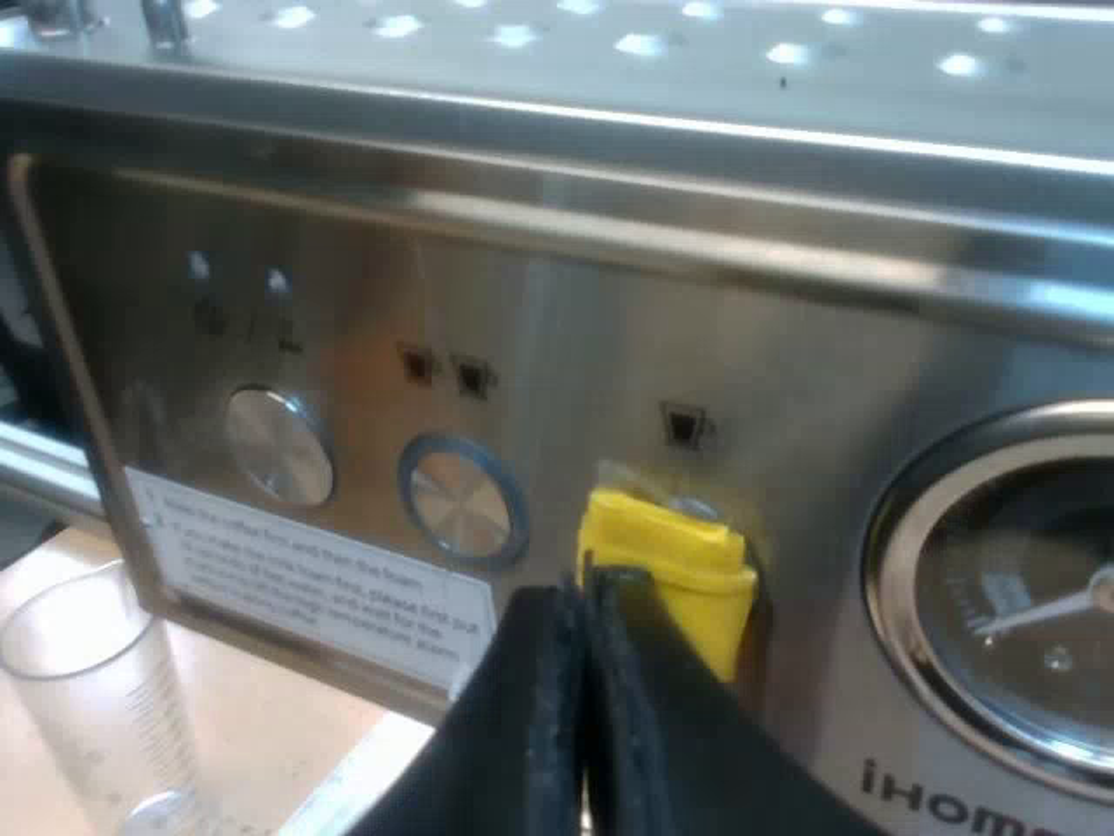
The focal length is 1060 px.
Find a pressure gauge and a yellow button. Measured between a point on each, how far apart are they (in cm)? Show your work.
Pressure gauge: at (1027, 610), depth ≈ 10.9 cm
Yellow button: at (669, 558), depth ≈ 11.9 cm
Offset in the image plane ≈ 3.6 cm
Depth offset = 11.9 − 10.9 = 1.0 cm
Distance = √(offset in the image plane² + depth offset²) = √(3.6² + 1.0²) = 3.7 cm
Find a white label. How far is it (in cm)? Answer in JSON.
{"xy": [314, 584], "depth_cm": 16.2}
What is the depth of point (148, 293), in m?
0.146
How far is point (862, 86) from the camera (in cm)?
10.5
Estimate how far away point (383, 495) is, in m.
0.144
